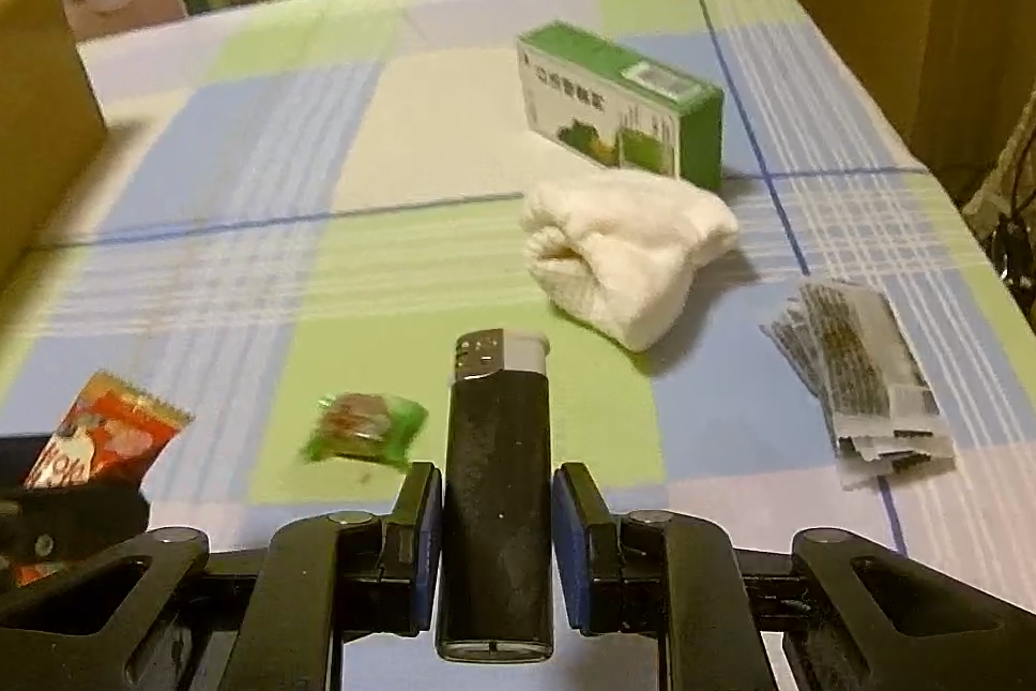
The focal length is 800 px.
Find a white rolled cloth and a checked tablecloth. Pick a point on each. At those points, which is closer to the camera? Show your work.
White rolled cloth: at (633, 246), depth ≈ 29.5 cm
Checked tablecloth: at (242, 236), depth ≈ 40.5 cm
Depths: 29.5 < 40.5
Closer: white rolled cloth
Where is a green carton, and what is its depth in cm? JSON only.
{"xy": [622, 107], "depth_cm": 36.6}
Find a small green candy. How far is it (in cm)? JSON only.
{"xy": [357, 429], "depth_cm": 29.7}
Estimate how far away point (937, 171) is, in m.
0.927
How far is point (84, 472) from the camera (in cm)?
18.4
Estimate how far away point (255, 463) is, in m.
0.290
